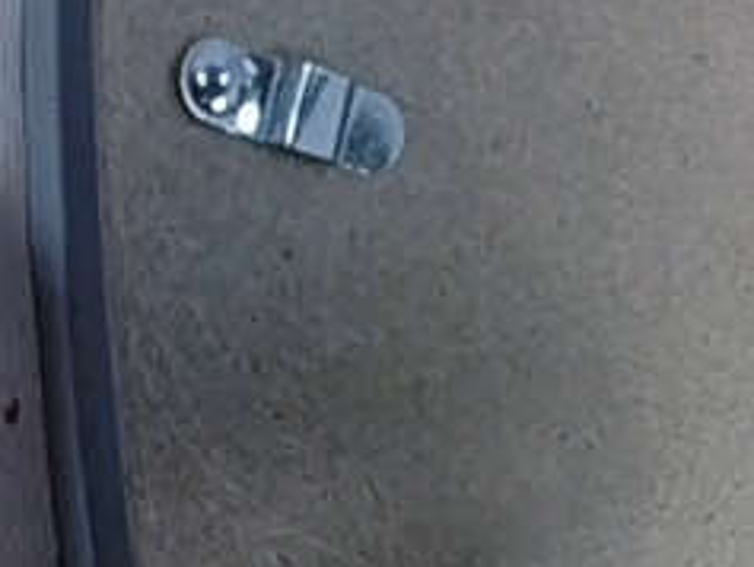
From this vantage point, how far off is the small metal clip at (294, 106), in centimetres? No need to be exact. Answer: 13
